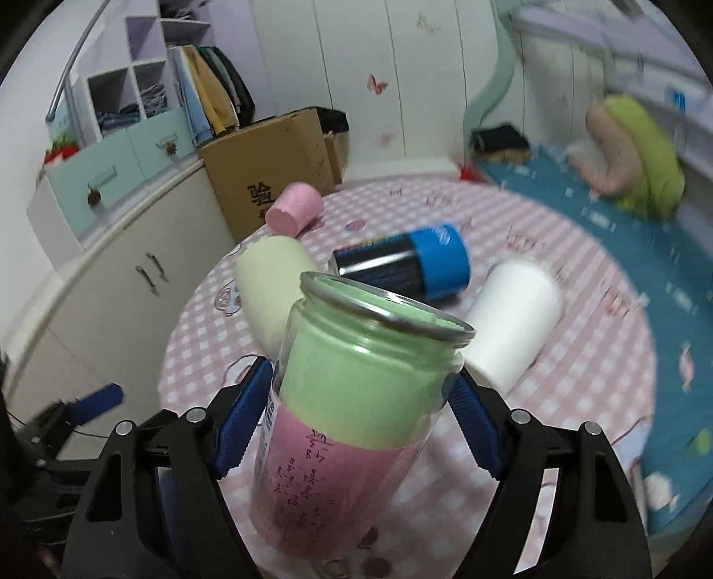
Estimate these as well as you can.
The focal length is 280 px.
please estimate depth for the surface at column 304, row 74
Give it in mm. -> 1198
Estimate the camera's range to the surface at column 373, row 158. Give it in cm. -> 155.3
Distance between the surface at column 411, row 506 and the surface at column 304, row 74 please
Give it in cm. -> 176.4
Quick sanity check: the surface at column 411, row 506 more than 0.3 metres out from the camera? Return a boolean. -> false
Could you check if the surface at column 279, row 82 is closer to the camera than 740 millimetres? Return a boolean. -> false
